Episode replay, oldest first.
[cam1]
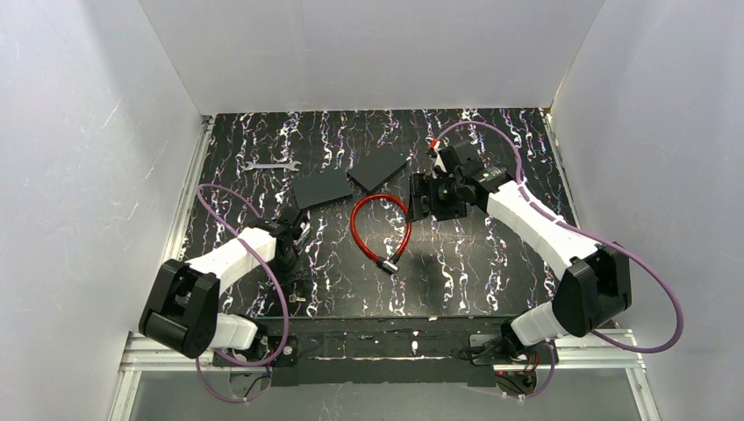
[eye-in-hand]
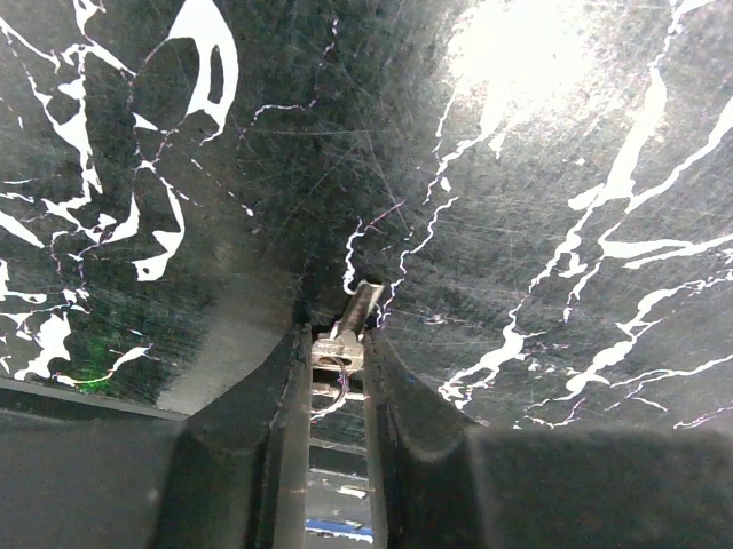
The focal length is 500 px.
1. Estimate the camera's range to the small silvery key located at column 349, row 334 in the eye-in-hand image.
about 14 cm
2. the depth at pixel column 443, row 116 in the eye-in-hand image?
about 10 cm
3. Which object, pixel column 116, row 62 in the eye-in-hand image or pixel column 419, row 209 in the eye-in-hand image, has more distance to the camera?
pixel column 419, row 209 in the eye-in-hand image
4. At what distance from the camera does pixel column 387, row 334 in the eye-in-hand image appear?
about 15 cm
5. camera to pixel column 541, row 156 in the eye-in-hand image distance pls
about 11 cm
